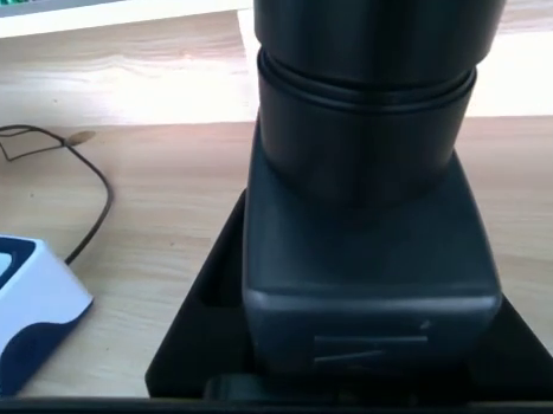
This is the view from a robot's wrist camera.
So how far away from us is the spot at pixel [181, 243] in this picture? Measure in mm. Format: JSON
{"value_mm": 338}
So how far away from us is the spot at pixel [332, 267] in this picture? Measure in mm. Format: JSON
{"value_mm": 60}
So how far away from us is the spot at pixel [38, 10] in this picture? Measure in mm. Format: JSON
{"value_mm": 394}
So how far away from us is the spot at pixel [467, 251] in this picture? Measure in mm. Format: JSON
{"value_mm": 61}
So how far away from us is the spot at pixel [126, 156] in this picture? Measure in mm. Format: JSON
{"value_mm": 486}
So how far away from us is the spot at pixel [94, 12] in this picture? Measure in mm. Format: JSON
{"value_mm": 354}
